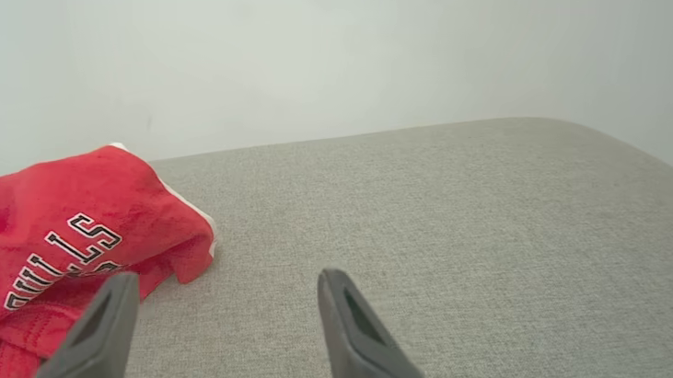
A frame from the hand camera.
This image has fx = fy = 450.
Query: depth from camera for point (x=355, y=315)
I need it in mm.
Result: Approximately 95 mm.
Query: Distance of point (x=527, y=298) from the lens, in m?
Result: 0.254 m, roughly.
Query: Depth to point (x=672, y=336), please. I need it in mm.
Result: 234 mm.
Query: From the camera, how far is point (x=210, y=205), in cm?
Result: 34.4 cm, roughly.
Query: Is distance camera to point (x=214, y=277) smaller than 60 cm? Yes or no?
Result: yes
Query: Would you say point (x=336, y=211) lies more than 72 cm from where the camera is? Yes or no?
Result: no
